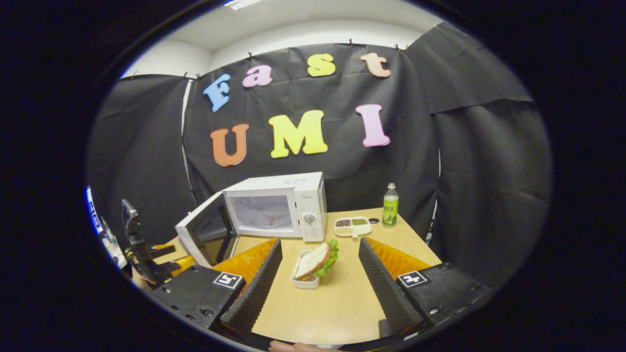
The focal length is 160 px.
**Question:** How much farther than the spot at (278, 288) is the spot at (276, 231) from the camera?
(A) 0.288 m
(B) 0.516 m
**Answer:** A

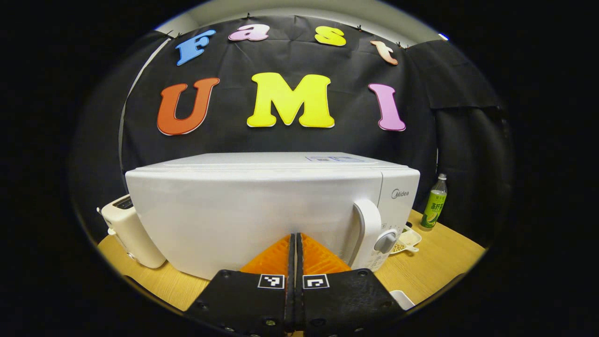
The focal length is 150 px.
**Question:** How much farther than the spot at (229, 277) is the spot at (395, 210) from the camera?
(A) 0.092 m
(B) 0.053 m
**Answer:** A

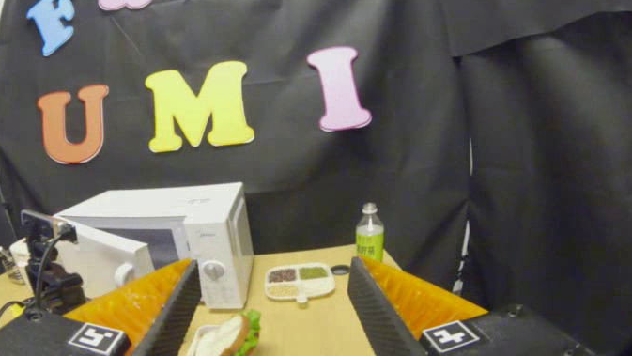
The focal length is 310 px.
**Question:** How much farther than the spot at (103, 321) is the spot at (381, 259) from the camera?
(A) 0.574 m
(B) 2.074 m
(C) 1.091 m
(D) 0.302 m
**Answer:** A

